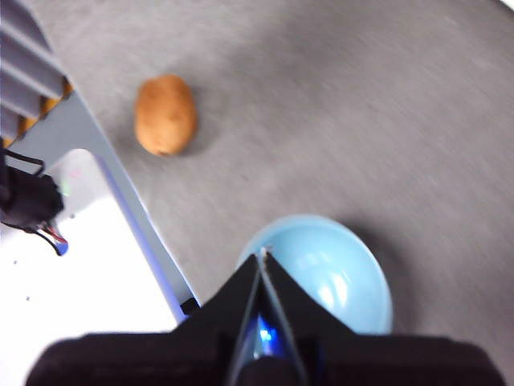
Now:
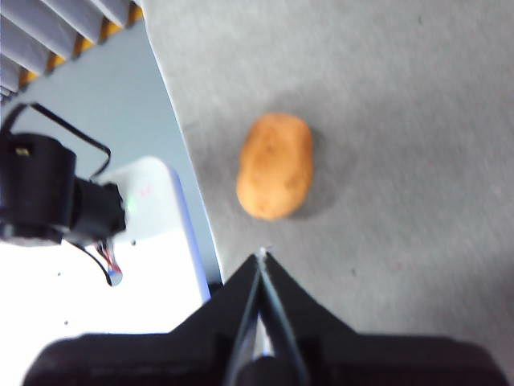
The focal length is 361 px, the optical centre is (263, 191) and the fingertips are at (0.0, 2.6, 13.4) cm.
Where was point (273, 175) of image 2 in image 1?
[159, 113]
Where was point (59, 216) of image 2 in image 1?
out of view
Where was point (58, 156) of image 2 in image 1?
out of view
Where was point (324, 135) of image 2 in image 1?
[202, 88]
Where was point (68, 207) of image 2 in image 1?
[3, 190]
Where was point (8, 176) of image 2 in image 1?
out of view
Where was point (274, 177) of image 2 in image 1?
[160, 114]
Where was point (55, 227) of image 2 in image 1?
out of view
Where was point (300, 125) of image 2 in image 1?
[174, 77]
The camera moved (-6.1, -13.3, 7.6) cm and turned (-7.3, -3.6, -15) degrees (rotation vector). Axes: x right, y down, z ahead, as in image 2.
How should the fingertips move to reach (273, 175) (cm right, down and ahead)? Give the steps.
In image 1: (159, 113)
Lens distortion: small
With the camera's turn undone = (159, 113) rotated by (7.3, 3.6, 15) degrees = (209, 43)
Disparity in y = 43 - 175 = -132 px
Pixels from centre = 43 - 191 = -148 px
Depth = (focal length * move down - pixels from centre * move ahead) / disparity = (361 * (-13.3) - (-148) * 7.6) / (-132) = (-4801.3 - (-1124.8)) / (-132) = -3676.5 / (-132) = 27.9 cm
Right of the camera = (x - centre x) * depth / focal length = (273 - 263) * 27.9 / 361 = 0.8 cm
Down from the camera = (y - centre y) * depth / focal length = (175 - 191) * 27.9 / 361 = -1.2 cm
Offset = (right, down, depth) - fingertips = (0.8, -1.2, 27.9) - (0.0, 2.6, 13.4) = (0.8, -3.8, 14.5) cm
Would closing now pinch that exact spot? no
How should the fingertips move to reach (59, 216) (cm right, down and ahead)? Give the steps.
In image 1: out of view, so can't triangulate
Depth by eye ~ 27.4 cm
Right of the camera ~ -15.3 cm
Down from the camera ~ 1.9 cm
Offset = (right, down, depth) - fingertips = (-15.3, 1.9, 27.4) - (0.0, 2.6, 13.4) = (-15.3, -0.7, 14.0) cm
Would closing now pinch that exact spot? no
